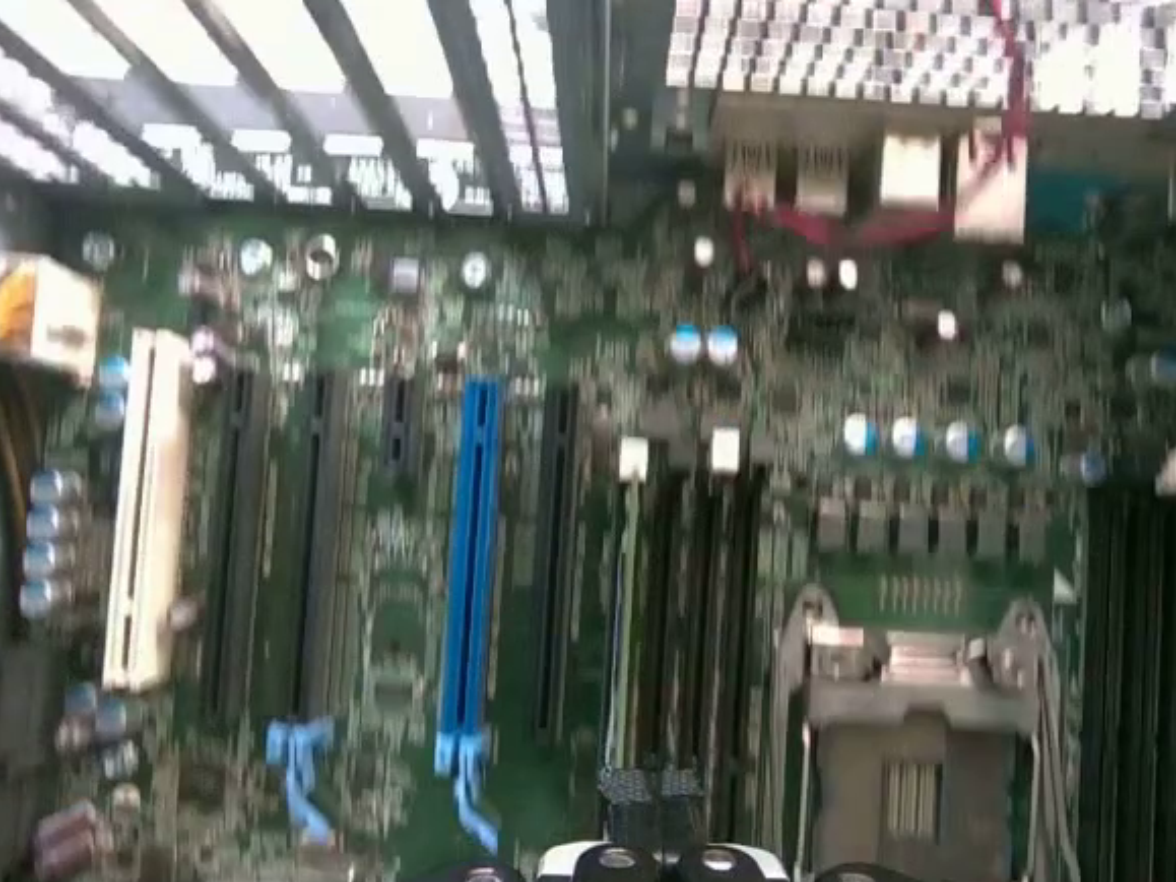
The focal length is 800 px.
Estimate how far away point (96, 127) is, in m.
0.171
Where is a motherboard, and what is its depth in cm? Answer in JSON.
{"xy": [663, 533], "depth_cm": 20.7}
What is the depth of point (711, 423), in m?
0.208
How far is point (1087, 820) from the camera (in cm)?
20.4
